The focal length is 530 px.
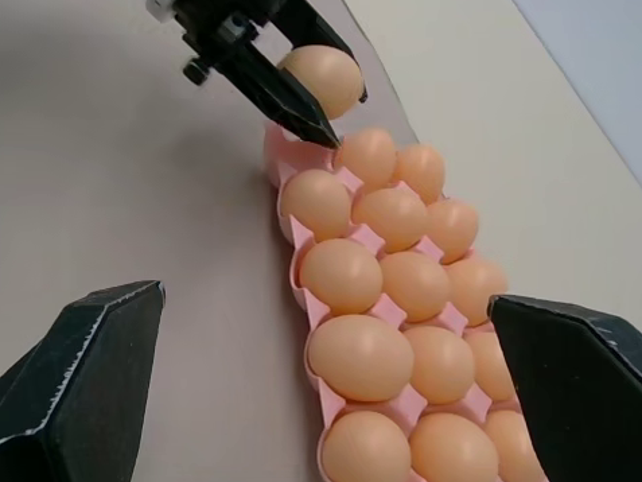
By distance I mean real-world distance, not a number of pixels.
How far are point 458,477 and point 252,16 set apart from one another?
0.239 meters

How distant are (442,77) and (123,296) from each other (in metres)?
0.526

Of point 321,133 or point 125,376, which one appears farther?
point 321,133

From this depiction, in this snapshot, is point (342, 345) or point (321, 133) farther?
point (321, 133)

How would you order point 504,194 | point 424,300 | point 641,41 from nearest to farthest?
1. point 424,300
2. point 504,194
3. point 641,41

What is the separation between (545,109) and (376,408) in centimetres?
52.6

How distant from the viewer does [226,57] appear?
27.1 centimetres

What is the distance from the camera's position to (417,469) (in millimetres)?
238

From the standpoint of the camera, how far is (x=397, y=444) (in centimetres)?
22.1

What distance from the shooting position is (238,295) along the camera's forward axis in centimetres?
27.6

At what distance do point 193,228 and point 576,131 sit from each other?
1.785 ft

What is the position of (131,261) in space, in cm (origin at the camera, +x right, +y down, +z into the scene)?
(-9.2, 1.0, 25.3)

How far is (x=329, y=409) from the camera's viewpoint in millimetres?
229

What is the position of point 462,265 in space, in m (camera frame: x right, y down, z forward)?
(0.084, 0.015, 0.320)

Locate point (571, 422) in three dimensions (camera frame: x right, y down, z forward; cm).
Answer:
(3.7, 2.7, 7.9)

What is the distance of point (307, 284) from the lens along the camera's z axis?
10.41 inches

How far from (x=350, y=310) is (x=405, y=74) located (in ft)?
1.067

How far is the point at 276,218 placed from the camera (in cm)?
32.4

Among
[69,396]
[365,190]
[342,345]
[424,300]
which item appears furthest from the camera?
[365,190]

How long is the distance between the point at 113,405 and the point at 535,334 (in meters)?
0.067

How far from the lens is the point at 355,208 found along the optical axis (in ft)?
1.049

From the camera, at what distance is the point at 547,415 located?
0.282ft

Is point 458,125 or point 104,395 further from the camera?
point 458,125
